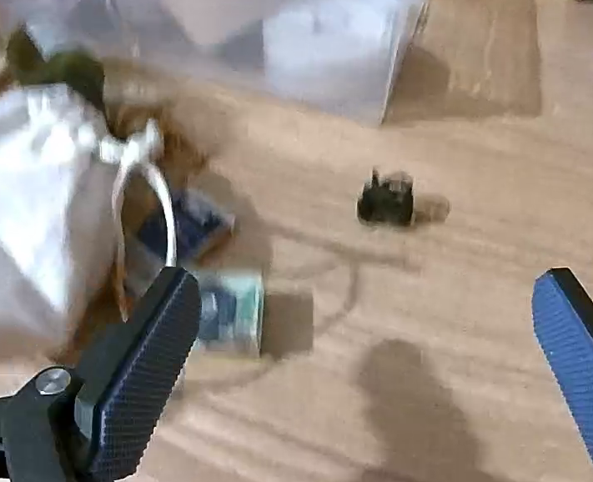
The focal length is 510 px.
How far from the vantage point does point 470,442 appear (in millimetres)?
148

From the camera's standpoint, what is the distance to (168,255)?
0.178m

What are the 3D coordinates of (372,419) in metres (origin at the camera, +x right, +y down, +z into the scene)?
(0.022, 0.057, 0.155)

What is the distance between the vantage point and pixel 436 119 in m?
0.240

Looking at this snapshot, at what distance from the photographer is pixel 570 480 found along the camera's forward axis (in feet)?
0.447

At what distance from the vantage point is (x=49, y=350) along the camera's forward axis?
149 millimetres

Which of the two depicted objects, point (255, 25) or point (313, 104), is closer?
point (255, 25)

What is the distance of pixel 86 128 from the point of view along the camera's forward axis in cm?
16.0

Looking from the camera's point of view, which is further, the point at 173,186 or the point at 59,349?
the point at 173,186

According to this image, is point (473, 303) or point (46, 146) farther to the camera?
point (473, 303)

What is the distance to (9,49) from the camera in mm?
228

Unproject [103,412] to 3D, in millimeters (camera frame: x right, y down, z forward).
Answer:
(-30, 27, 72)

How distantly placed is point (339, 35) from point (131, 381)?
17.1 centimetres

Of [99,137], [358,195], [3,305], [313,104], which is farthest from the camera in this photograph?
[313,104]

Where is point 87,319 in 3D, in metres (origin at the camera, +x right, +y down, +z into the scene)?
(-0.075, 0.030, 0.174)

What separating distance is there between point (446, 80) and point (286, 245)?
0.451 feet

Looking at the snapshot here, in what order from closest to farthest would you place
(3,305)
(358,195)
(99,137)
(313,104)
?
(3,305) → (99,137) → (358,195) → (313,104)

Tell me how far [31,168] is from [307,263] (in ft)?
0.335

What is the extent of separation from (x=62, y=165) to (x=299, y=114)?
0.129 m

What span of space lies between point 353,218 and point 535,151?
10.0cm

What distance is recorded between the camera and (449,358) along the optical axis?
16.7 centimetres

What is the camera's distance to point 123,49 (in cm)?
25.7

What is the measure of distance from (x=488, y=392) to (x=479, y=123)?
0.139m
